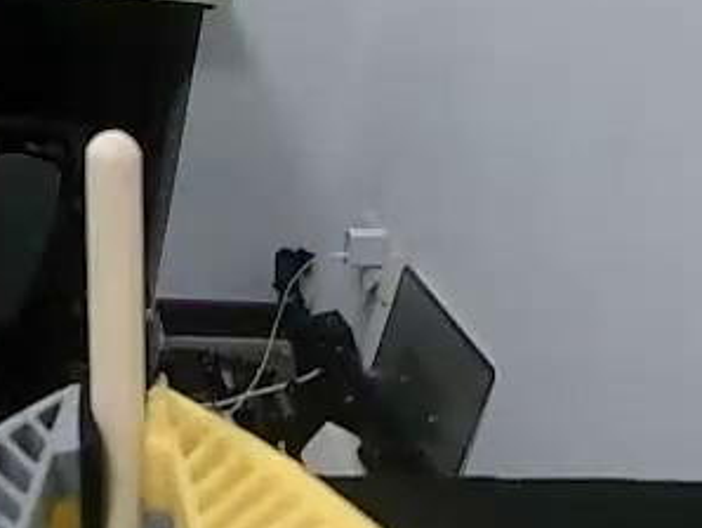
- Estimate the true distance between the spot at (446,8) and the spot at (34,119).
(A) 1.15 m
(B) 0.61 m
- (B)
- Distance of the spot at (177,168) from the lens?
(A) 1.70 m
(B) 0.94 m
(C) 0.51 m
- (A)
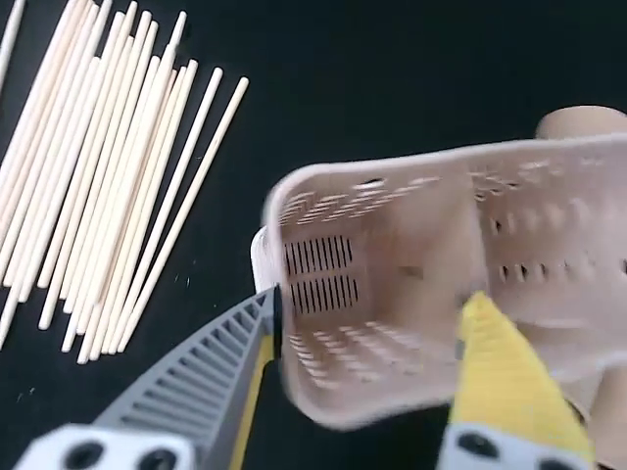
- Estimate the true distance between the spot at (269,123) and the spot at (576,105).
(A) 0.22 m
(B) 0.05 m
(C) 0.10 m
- (A)
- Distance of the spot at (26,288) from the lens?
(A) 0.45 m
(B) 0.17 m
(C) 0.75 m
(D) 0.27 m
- (D)
